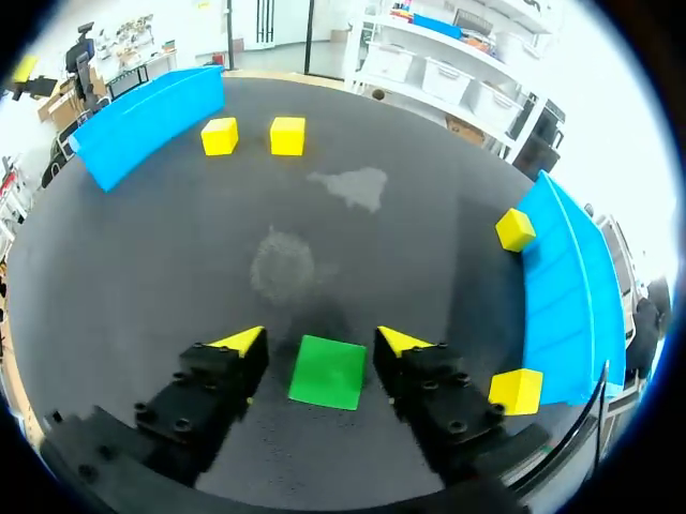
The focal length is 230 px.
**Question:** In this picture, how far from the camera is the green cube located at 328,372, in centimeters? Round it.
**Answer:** about 8 cm

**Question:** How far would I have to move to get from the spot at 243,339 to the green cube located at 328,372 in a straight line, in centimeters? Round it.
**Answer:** about 4 cm

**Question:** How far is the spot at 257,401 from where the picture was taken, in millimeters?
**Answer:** about 96 mm

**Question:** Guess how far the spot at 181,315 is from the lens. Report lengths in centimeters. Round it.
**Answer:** about 11 cm

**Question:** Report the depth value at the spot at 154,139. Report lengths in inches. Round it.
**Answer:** about 8 in

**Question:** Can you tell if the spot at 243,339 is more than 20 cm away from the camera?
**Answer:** no

